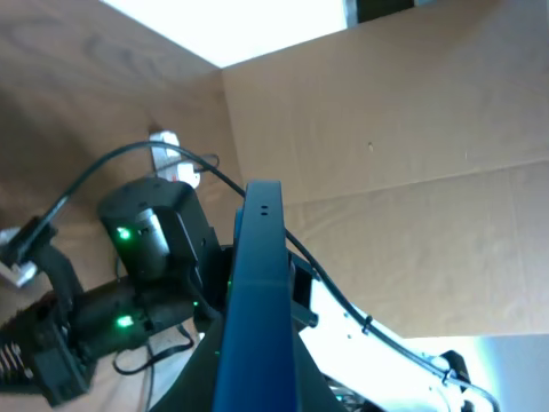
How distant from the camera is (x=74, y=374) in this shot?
0.850 ft

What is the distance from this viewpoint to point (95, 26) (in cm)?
54.3

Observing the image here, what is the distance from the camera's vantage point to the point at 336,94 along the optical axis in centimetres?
95.2

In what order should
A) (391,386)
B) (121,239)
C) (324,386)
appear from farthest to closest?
(391,386)
(121,239)
(324,386)

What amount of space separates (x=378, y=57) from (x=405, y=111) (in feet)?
0.48

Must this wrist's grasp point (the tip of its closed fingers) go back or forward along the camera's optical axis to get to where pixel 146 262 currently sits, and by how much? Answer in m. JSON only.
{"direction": "forward", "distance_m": 0.175}

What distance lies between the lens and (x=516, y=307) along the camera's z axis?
0.90 metres

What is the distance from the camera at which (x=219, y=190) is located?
35.35 inches

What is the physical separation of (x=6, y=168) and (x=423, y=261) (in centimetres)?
88.8

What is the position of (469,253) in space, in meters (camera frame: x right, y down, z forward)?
(0.468, 0.114, 0.913)

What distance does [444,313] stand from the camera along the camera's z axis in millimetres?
947

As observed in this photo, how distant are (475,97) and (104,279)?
855 mm

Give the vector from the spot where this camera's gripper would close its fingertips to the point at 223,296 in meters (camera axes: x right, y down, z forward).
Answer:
(-0.036, 0.039, 0.201)

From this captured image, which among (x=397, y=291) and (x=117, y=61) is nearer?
(x=117, y=61)

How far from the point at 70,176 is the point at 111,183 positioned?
7.7cm

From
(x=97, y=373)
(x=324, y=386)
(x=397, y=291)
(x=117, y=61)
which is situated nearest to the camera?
(x=324, y=386)

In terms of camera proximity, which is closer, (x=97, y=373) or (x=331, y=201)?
(x=97, y=373)

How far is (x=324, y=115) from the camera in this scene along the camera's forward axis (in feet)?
3.18

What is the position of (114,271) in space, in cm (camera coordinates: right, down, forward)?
(-21.9, 9.0, 49.7)

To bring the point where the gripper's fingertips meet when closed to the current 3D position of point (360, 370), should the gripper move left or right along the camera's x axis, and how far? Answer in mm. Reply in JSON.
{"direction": "right", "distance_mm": 77}

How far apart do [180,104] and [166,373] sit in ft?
1.70

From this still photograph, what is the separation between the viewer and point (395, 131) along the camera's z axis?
36.39 inches

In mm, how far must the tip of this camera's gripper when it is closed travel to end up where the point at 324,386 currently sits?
36

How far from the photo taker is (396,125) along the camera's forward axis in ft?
3.02

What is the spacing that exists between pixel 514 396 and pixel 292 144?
327.8cm

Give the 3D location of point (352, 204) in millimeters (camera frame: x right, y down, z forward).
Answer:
(202, -4, 980)

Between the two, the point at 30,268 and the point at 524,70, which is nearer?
the point at 30,268
